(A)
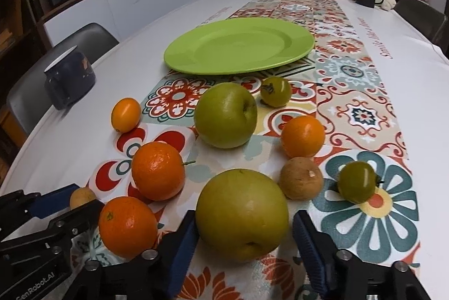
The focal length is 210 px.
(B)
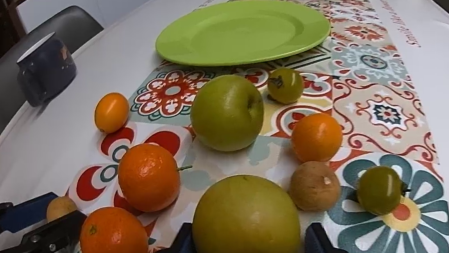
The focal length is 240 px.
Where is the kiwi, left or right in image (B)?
right
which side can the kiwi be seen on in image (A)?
right
